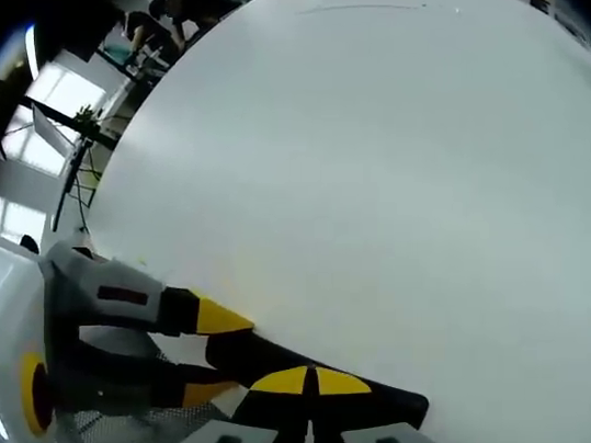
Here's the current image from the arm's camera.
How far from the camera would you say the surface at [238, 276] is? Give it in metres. 0.167 metres
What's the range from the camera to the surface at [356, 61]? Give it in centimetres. 19.4 centimetres
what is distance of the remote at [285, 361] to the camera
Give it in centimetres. 12.4 centimetres
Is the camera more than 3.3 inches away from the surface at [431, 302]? Yes
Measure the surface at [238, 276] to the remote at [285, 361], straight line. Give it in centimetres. 7.2 centimetres
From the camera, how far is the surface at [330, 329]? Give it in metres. 0.127 metres
